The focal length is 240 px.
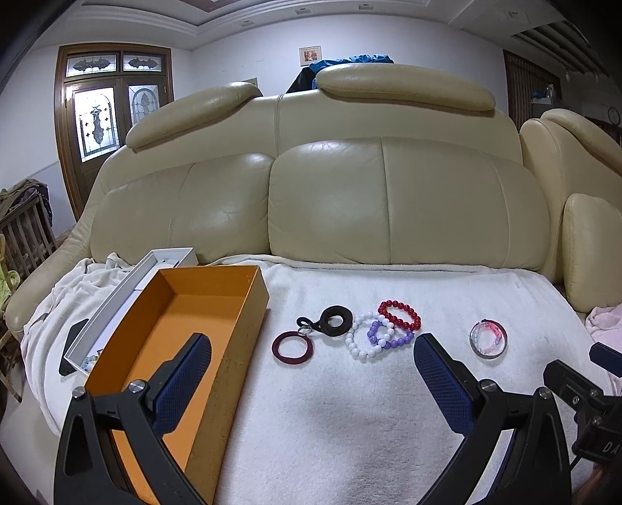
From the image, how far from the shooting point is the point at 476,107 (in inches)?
16.29

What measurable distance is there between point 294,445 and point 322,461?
0.032 meters

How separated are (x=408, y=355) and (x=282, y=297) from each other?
0.207m

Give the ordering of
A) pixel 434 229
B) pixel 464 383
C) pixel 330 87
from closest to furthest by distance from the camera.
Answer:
pixel 464 383
pixel 434 229
pixel 330 87

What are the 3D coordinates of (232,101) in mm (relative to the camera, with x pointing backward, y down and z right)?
(-527, -463, -221)

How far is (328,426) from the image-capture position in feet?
0.638

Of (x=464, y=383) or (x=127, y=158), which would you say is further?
(x=127, y=158)

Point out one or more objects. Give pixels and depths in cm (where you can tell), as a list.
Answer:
- black ring (336, 320)
- white bead bracelet (365, 337)
- dark phone (72, 345)
- cream sofa backrest (388, 202): 39.8 cm
- white box lid (128, 287): 39.6 cm
- white towel (350, 408): 20.8 cm

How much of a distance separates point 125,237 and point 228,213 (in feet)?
1.151

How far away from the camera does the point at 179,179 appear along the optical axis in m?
0.532

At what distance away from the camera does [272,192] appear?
1.612ft

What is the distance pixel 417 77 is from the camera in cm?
41.1

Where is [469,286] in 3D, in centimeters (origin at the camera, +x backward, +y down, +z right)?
(-34.3, 3.4, 27.1)

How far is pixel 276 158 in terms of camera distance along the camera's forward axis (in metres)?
0.522

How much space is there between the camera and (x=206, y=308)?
346 mm

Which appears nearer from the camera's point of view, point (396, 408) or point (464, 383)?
point (464, 383)

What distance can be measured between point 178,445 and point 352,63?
32.15 inches

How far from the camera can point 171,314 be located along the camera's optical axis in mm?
344
